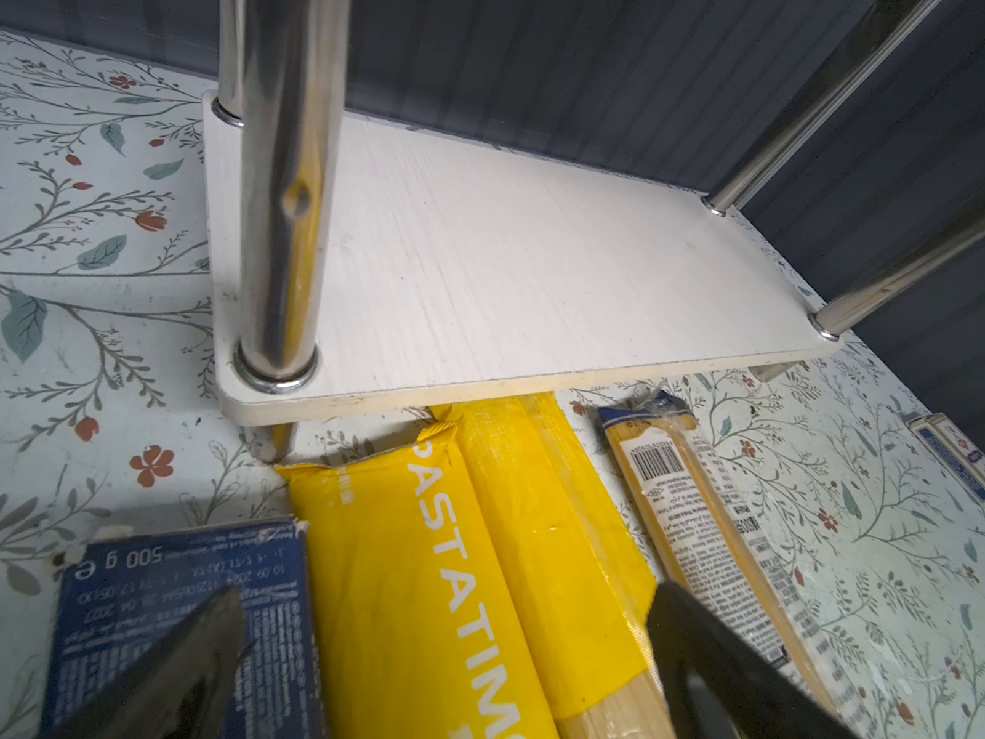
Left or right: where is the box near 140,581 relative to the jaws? left
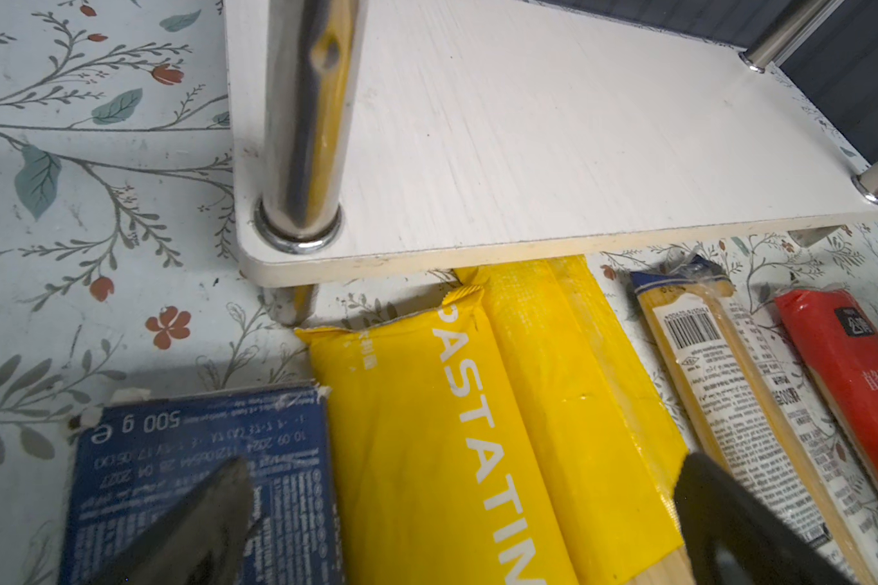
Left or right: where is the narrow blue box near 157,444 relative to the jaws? left
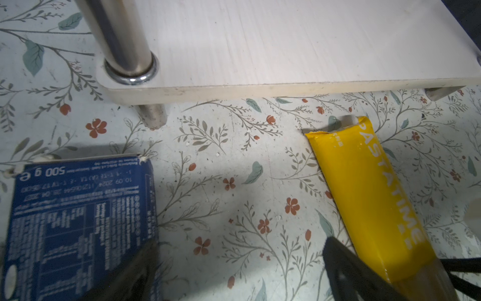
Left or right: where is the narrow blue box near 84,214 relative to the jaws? left
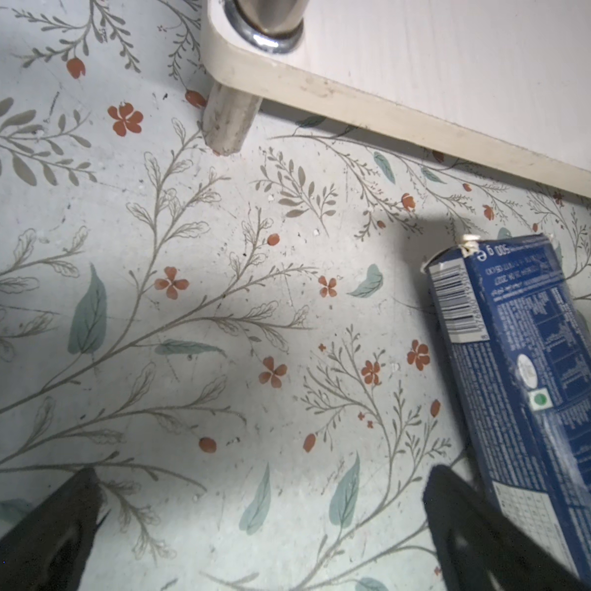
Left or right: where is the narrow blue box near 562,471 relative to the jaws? right
